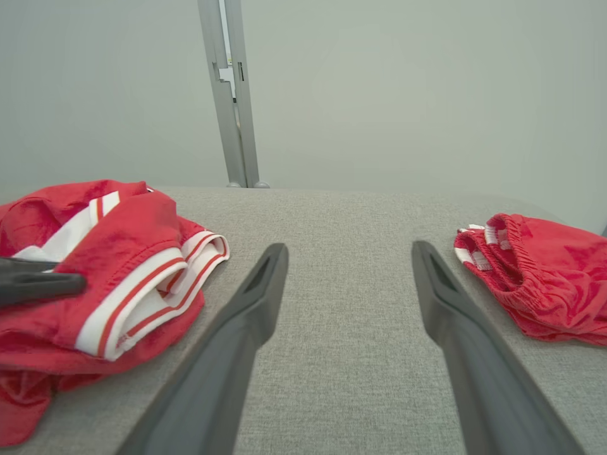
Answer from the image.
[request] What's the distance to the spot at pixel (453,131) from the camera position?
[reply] 66.8 cm
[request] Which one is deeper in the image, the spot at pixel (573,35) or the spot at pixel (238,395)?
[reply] The spot at pixel (573,35)
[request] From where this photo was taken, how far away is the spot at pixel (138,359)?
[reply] 19.4 cm
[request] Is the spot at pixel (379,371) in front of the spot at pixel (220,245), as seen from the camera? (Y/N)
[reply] Y
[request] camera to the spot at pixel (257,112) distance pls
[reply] 70.3 cm
